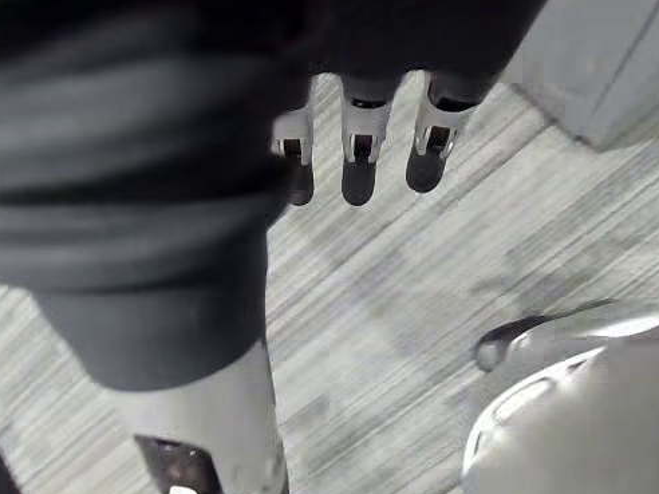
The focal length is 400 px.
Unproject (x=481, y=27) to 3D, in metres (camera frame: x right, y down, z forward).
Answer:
(0.026, -0.037, 0.073)

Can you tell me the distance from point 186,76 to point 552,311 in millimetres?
595

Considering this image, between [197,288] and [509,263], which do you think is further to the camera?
[509,263]

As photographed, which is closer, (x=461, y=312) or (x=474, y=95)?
(x=474, y=95)

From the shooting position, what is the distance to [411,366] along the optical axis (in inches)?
22.88

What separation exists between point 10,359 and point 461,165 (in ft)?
3.191

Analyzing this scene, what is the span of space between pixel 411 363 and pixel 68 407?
68.0 cm

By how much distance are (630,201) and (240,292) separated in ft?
2.025

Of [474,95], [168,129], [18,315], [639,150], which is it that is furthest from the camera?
[18,315]

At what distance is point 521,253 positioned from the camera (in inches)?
22.14

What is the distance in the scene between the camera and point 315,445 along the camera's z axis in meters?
0.604

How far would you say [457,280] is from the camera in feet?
1.910

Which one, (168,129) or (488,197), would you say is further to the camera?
(488,197)

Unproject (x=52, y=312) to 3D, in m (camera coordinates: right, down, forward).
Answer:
(-0.038, 0.009, 0.054)

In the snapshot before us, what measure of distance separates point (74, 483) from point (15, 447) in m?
0.162

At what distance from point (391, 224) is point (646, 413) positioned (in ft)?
1.523

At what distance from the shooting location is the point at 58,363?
2.575ft

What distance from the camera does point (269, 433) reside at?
71mm

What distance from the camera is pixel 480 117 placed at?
0.609 metres

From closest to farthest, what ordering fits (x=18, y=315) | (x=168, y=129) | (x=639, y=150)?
(x=168, y=129)
(x=639, y=150)
(x=18, y=315)

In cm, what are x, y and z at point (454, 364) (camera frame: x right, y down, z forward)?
(17.8, 16.7, 56.4)

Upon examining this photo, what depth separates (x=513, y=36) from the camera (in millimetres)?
81

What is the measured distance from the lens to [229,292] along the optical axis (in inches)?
2.22
